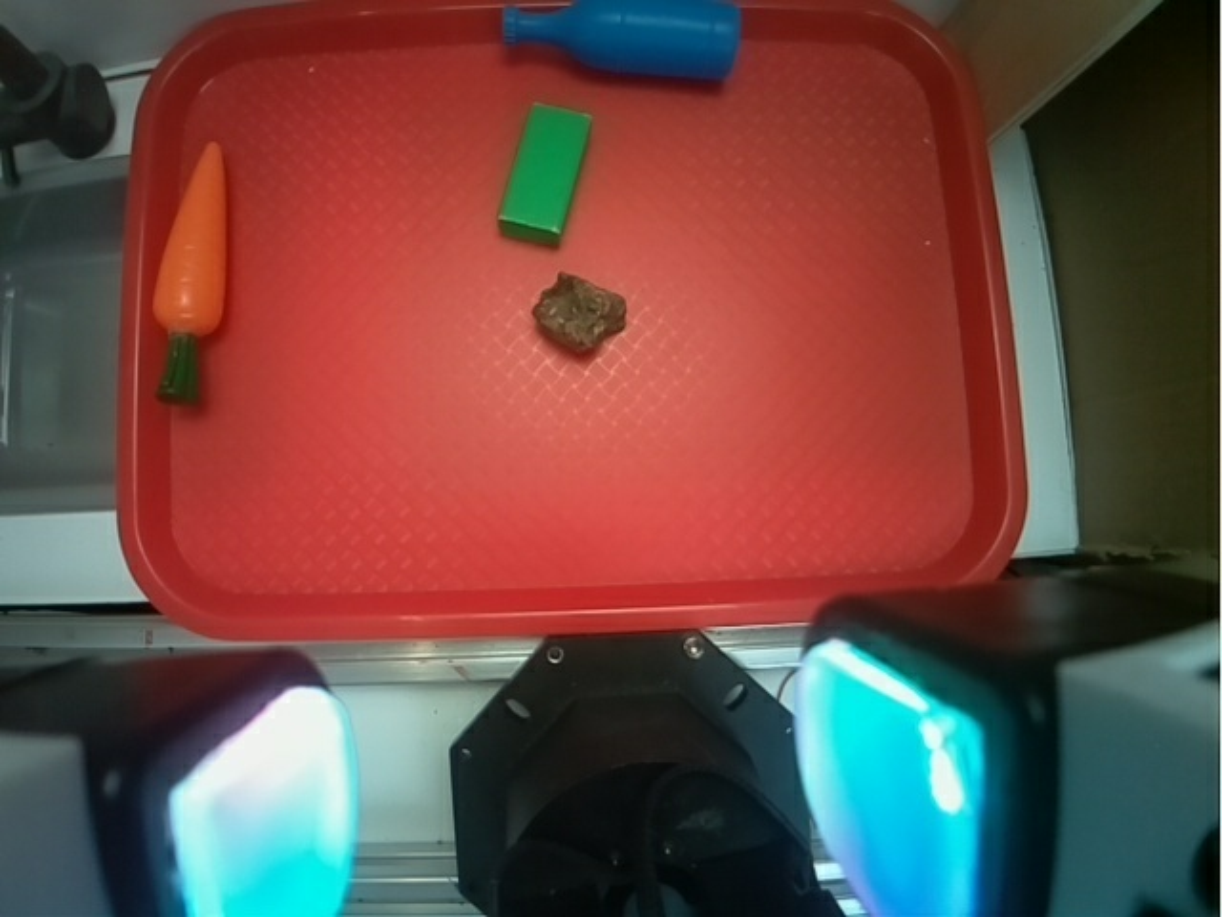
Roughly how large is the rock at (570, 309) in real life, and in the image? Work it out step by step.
Physical size ≈ 3.6 cm
Edge pixels: (541, 293), (615, 335)
Apparent size = √((615 - 541)² + (335 - 293)²) = 85 px
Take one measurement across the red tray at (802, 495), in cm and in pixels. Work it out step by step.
Physical size ≈ 37.4 cm
Edge pixels: (123, 319), (1009, 319)
Apparent size = 1009 - 123 = 886 px
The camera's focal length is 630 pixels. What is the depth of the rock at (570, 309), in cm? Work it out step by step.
Distance = focal length · physical size / apparent size = 630 · 3.6 / 85 = 26.7 cm
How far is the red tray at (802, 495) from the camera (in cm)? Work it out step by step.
Distance = focal length · physical size / apparent size = 630 · 37.4 / 886 = 26.6 cm
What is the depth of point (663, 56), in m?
0.260
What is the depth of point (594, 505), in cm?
26.4
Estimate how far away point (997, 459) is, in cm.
25.7
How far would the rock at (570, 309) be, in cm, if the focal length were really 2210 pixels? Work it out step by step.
Distance = focal length · physical size / apparent size = 2210 · 3.6 / 85 = 93.6 cm
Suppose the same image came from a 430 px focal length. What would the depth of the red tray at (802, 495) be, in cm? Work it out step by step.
Distance = focal length · physical size / apparent size = 430 · 37.4 / 886 = 18.2 cm
